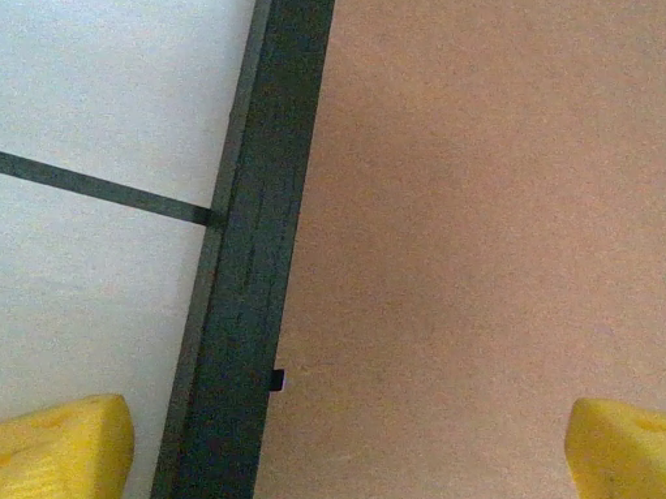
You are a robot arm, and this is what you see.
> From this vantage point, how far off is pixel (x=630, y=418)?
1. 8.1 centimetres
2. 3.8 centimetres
1. 8.1 centimetres
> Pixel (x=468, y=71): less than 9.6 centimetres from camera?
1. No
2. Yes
1. No
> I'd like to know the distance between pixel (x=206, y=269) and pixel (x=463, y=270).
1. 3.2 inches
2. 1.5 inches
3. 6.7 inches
1. 3.2 inches
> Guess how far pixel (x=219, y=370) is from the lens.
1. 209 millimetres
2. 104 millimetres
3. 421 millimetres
2. 104 millimetres
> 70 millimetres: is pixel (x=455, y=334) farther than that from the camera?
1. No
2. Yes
2. Yes
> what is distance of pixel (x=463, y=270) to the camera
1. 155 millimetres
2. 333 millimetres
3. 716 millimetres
1. 155 millimetres
